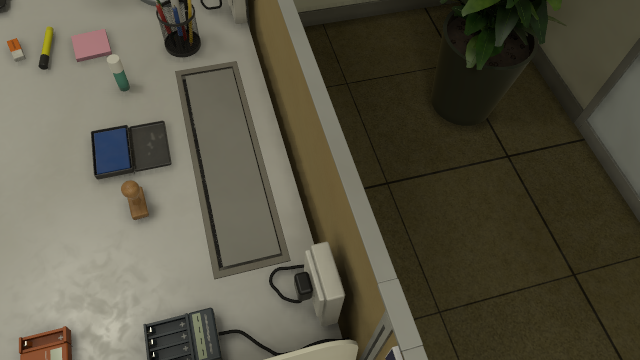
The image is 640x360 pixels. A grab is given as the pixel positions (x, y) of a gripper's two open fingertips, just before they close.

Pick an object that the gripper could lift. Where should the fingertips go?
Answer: [[5, 54], [27, 47]]

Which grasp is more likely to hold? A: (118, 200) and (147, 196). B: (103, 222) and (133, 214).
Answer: A

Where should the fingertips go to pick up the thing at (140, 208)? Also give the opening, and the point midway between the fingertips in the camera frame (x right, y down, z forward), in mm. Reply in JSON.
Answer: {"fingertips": [[118, 198], [147, 191]], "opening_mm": 51, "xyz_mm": [-338, 26, 934]}

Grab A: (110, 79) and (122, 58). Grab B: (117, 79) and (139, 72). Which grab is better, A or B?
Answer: A

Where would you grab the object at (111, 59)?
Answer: [[106, 72], [128, 66]]

